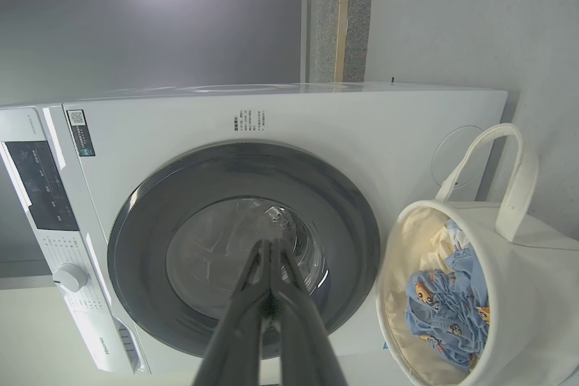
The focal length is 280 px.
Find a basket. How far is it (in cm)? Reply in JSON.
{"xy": [543, 320], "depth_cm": 31.6}
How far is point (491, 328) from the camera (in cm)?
30.4
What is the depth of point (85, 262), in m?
0.483
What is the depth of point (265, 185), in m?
0.438
